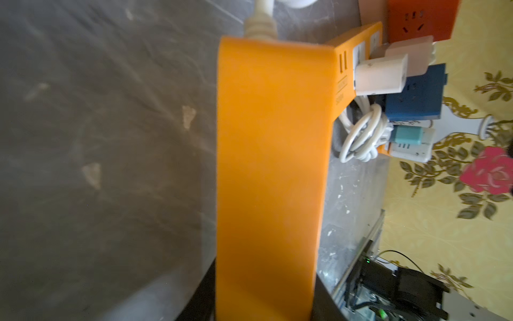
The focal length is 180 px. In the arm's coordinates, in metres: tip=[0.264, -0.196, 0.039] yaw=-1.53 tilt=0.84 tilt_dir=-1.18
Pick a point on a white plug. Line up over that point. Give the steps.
White plug: at (380, 75)
Spot straight below the gripper: (222, 230)
Offset right in the image: about 0.129 m
Offset up in the image: about 0.099 m
Image right, in the arm's axes = (cos(yaw), sin(yaw)) = (cos(-1.53), sin(-1.53)) = (0.041, -0.999)
Image up, in the arm's axes = (-sin(yaw), cos(yaw)) = (0.999, 0.041)
Move = offset right * image right + offset up * image up = 0.129 * (0.041, -0.999) + 0.099 * (0.999, 0.041) = (0.104, -0.125) m
Goal = tip + move = (0.264, -0.196) + (0.104, -0.125) = (0.368, -0.321) m
Length of the move = sqrt(0.104^2 + (-0.125)^2) = 0.163 m
Lined up to begin with (within 0.02 m)? 0.163 >= 0.02, so no
